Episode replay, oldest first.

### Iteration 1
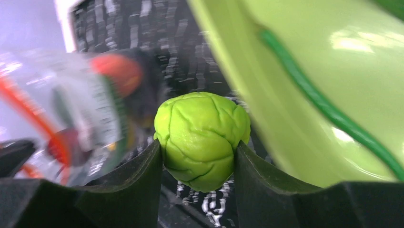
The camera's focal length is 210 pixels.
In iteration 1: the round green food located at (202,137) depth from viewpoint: 11.7 cm
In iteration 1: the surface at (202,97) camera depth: 13.4 cm

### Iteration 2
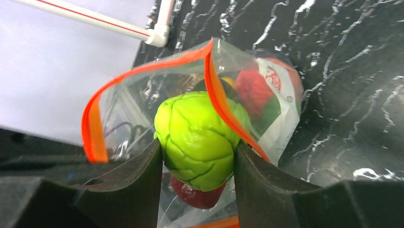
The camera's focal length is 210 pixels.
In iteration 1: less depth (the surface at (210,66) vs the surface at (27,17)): The surface at (210,66)
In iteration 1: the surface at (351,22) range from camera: 19.0 cm
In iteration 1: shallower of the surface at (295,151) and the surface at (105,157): The surface at (295,151)
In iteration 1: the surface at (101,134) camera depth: 23.9 cm
